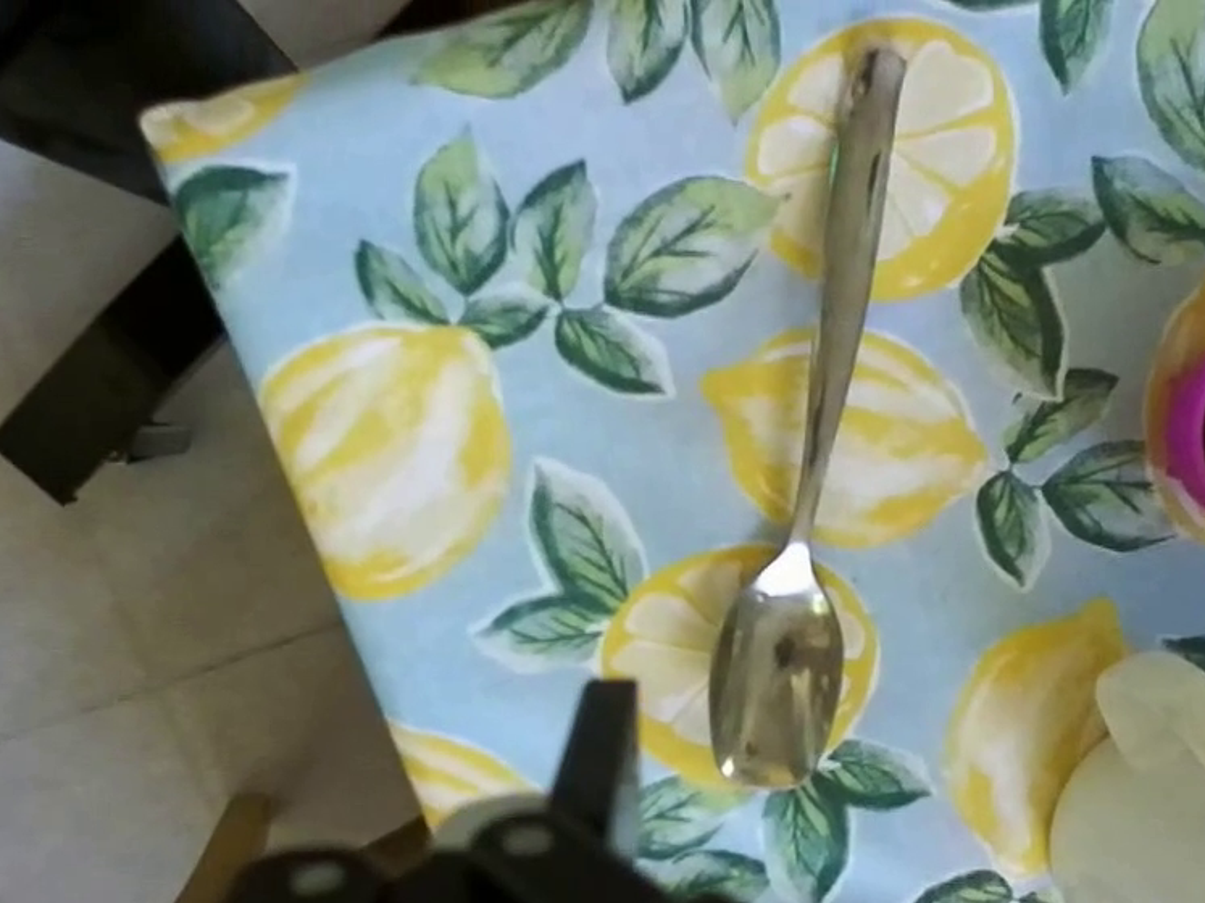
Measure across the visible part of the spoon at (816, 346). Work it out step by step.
True size ≈ 19.8 cm
Endpoints: (762, 788), (849, 88)
Size in the image = sqrt((849 - 762)^2 + (788 - 88)^2) = 705 px
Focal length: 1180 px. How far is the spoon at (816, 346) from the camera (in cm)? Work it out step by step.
Depth = focal length * true size / size in the image = 1180 * 19.8 / 705 = 33.1 cm
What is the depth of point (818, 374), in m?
0.34
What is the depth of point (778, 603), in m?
0.33
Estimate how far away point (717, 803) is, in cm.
36.2
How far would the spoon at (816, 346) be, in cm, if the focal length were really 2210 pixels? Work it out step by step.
Depth = focal length * true size / size in the image = 2210 * 19.8 / 705 = 62.1 cm
